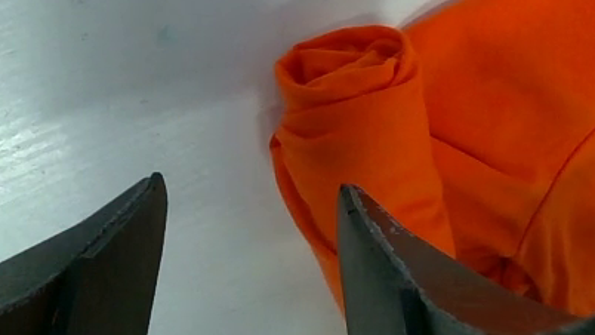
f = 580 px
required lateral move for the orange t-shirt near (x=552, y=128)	Right.
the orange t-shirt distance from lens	22.5 cm.
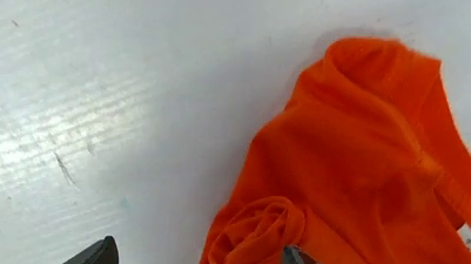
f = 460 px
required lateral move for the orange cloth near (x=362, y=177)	Right.
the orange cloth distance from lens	22.0 cm.
